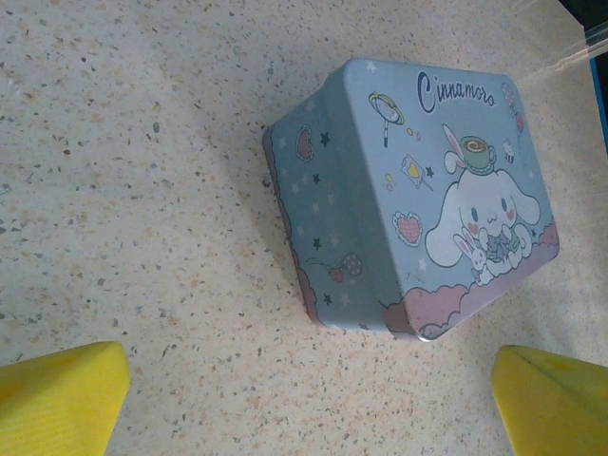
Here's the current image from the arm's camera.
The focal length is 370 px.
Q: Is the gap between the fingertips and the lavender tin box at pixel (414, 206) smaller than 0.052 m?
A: Nope
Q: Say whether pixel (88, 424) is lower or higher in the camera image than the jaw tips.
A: Lower
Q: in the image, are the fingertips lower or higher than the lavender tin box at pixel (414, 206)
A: Lower
